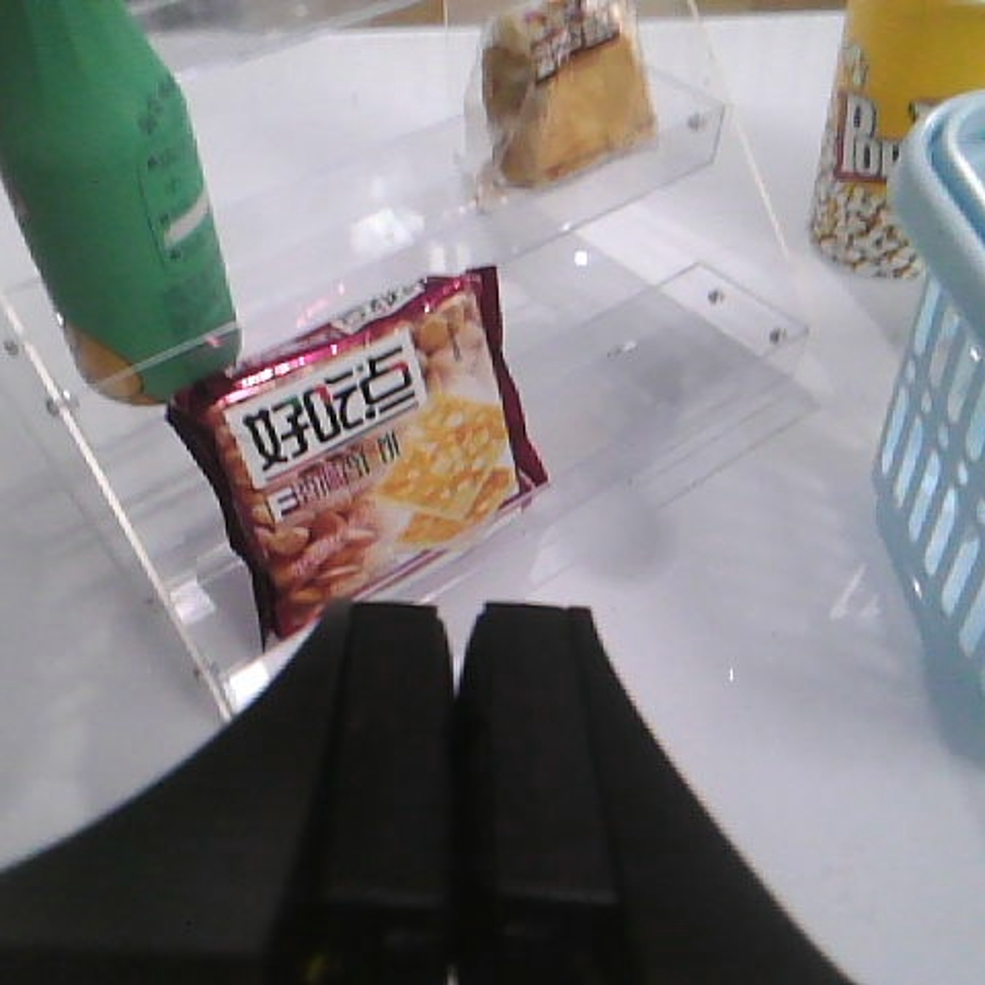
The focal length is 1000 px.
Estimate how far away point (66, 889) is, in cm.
6.6
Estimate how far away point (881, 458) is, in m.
0.46
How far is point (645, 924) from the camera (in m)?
0.07
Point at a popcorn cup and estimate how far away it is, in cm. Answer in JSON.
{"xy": [914, 52], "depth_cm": 49.8}
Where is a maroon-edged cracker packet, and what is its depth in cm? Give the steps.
Pixel: (362, 446)
Opposite edges: (224, 517), (511, 380)
Size in the image = √((511 − 224)² + (517 − 380)²) = 318 px
Real size ≈ 13.7 cm
Distance from the camera = focal length × real size / size in the image = 1000 × 13.7 / 318 = 43.1 cm
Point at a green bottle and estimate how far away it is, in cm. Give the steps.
Pixel: (87, 124)
Opposite edges: (16, 215), (200, 169)
Size in the image = √((200 − 16)² + (215 − 169)²) = 190 px
Real size ≈ 6.2 cm
Distance from the camera = focal length × real size / size in the image = 1000 × 6.2 / 190 = 32.6 cm
